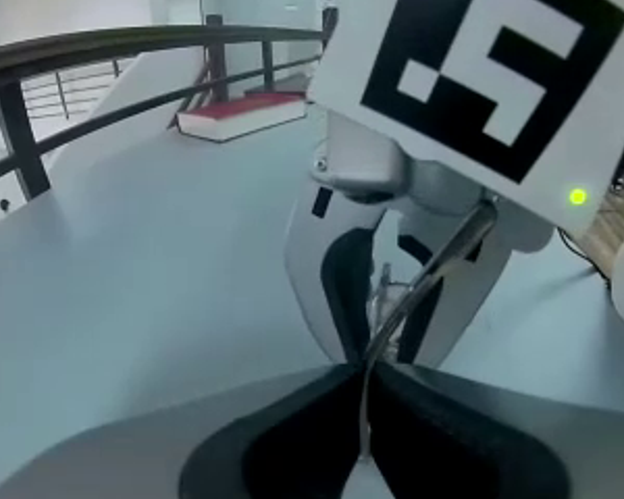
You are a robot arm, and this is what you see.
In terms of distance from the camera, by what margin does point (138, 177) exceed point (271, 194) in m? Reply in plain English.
Something like 0.083 m.
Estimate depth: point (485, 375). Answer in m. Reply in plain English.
The camera is 0.190 m from point (485, 375).
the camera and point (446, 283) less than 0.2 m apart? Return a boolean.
True
